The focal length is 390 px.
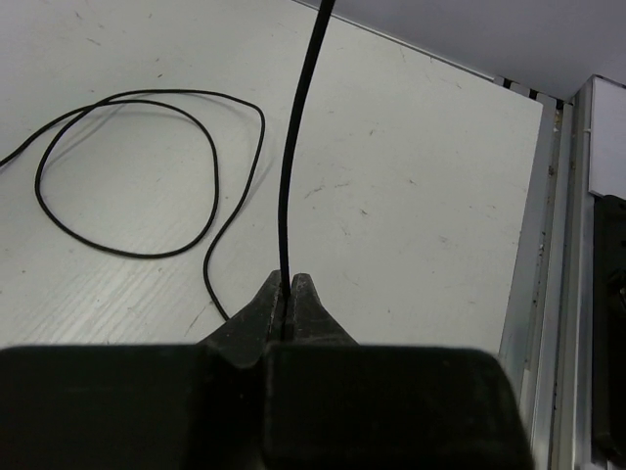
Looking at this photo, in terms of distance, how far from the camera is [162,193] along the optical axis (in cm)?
24.0

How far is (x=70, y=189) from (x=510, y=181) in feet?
1.02

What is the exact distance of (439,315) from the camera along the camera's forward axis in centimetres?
22.3

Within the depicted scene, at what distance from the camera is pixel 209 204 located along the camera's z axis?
0.24 m

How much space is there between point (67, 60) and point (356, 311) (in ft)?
0.96

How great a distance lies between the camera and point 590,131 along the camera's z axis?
0.36 meters

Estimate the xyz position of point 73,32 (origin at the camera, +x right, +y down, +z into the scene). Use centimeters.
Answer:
(-19.4, -17.2, 31.7)

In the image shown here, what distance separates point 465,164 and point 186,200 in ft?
0.70

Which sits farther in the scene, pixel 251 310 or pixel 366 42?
pixel 366 42

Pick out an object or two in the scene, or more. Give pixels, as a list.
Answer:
- thin black cord (290, 147)

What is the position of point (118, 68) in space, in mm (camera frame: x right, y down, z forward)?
(-148, -135, 301)

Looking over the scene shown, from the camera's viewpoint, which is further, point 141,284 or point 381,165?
point 381,165

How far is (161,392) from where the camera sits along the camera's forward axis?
0.106 ft

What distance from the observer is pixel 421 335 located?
21.4cm

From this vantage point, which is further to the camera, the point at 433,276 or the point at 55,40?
the point at 55,40

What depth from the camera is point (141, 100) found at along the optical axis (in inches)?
11.18

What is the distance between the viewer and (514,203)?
0.29 meters

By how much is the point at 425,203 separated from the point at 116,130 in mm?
221
